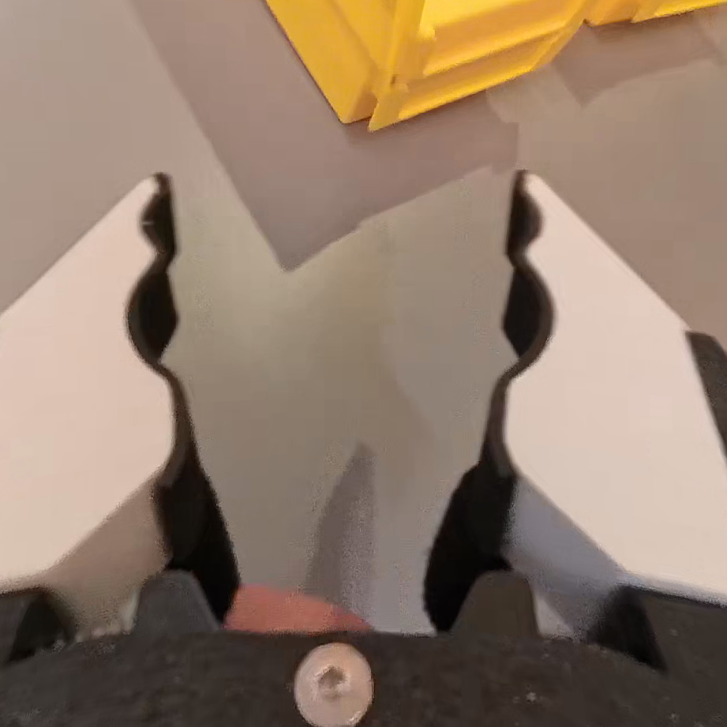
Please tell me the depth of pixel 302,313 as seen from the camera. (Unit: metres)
About 0.230 m.
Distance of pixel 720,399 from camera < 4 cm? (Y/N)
N.
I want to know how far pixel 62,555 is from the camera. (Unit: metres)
About 0.066 m.
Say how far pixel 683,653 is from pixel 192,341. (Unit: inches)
About 7.1 in.
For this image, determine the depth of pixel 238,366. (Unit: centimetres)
About 22.0 cm.
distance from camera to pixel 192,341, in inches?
About 8.5 in.
